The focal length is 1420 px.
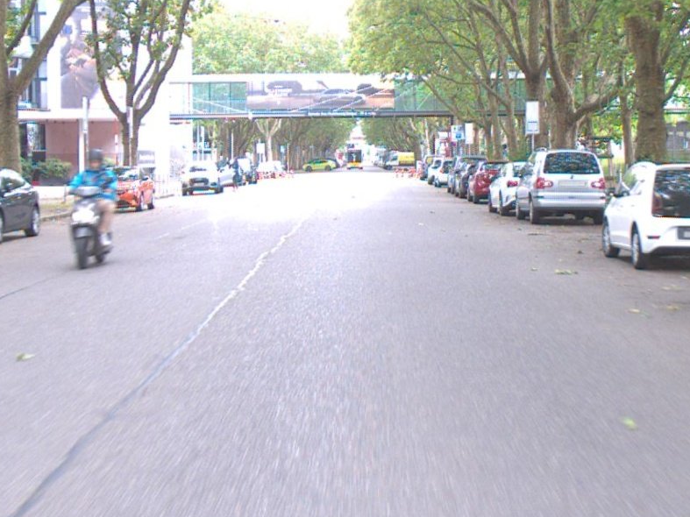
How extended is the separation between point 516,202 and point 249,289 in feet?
76.2

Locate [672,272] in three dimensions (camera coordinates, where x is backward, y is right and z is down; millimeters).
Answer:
(-18820, 4373, 174)

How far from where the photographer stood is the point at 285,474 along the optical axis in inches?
273

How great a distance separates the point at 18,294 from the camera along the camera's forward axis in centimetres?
1652

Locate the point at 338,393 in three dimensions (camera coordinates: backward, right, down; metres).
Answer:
(-9.20, -0.04, 0.82)

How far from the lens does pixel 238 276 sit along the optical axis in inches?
708

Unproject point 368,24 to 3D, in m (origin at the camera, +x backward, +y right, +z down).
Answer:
(-76.57, 1.28, -12.19)

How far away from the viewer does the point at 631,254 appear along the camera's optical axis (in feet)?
73.7

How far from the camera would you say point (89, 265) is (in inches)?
814

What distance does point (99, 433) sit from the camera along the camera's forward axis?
800 centimetres

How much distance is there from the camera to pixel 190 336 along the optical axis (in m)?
12.0

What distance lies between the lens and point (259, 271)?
18701mm

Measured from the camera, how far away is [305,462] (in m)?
7.20
